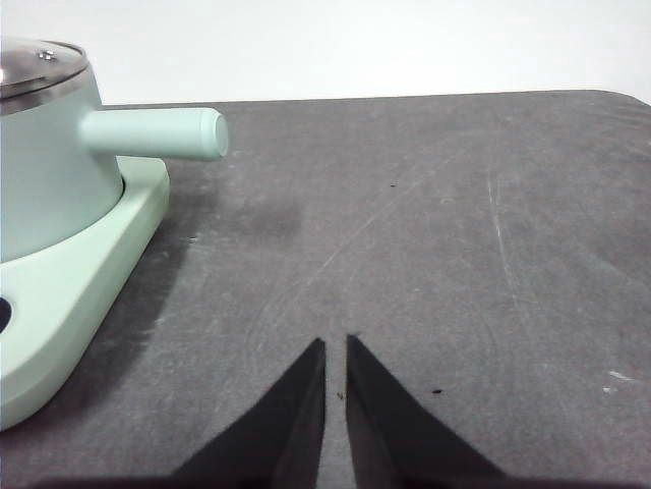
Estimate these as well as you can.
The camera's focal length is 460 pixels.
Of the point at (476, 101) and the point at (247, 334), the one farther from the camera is the point at (476, 101).
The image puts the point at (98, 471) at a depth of 21.7 centimeters.
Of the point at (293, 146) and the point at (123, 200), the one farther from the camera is the point at (293, 146).
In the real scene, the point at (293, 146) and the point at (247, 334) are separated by 30.6 centimeters, point to point.
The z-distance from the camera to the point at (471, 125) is 58.3 centimeters.
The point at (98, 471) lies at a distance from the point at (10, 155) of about 16.8 centimeters.
